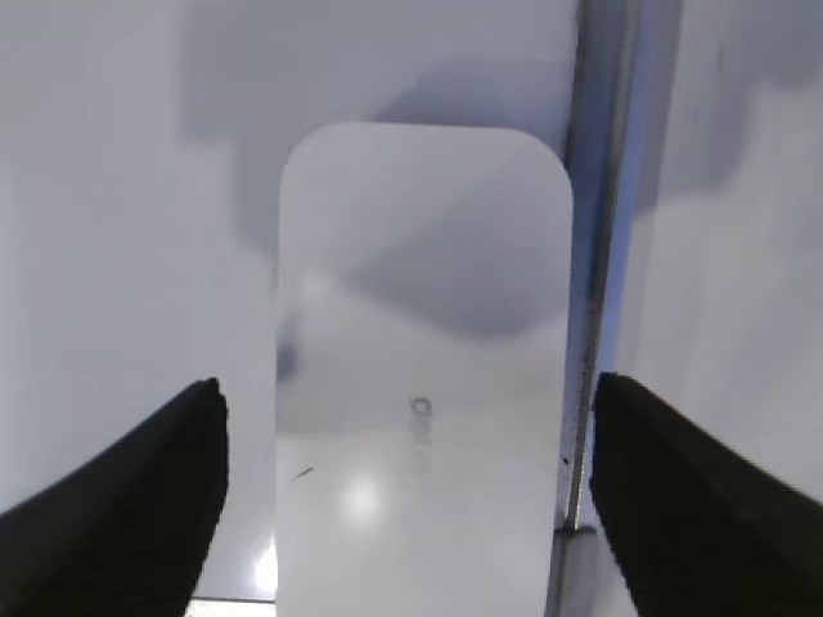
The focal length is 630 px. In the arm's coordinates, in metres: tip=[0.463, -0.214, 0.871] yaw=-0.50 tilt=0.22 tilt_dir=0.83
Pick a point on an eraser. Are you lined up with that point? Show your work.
Eraser: pixel (425, 384)
Going straight down, the gripper lands at: (403, 387)
Offset right in the picture ≈ 0.004 m
Offset up in the picture ≈ 0.000 m
Picture right, in the arm's axes = (cos(yaw), sin(yaw)) = (cos(-0.50), sin(-0.50)) = (0.878, -0.479)
Picture up, in the arm's axes = (-sin(yaw), cos(yaw)) = (0.479, 0.878)
Move = offset right * picture right + offset up * picture up = 0.004 * (0.878, -0.479) + 0.000 * (0.479, 0.878) = (0.004, -0.002) m
New position = tip + move = (0.463, -0.214) + (0.004, -0.002) = (0.467, -0.216) m
Distance to move = sqrt(0.004^2 + (-0.002)^2) = 0.004 m
Lined up (within 0.02 m)? 0.004 < 0.02, so yes
